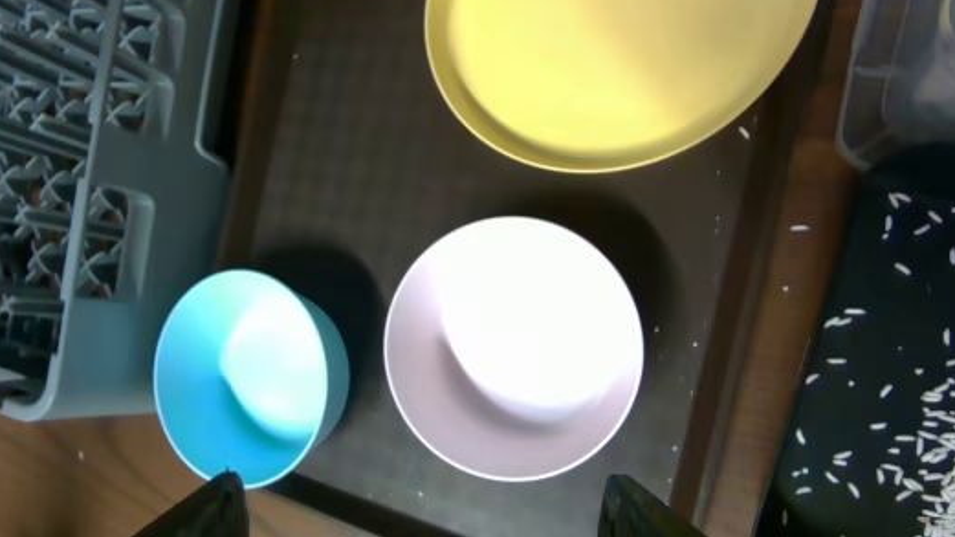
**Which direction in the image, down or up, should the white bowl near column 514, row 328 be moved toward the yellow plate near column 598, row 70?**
up

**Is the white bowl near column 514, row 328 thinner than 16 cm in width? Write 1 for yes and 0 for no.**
1

